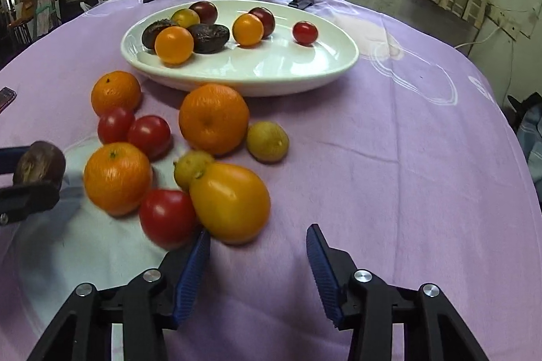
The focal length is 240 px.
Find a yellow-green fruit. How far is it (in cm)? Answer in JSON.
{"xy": [267, 140], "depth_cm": 14.6}
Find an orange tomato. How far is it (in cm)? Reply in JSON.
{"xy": [173, 43], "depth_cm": 18.6}
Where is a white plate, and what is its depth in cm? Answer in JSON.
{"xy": [277, 66], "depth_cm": 22.3}
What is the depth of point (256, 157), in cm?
15.5
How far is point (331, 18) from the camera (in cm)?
34.4
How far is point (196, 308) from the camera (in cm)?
10.1
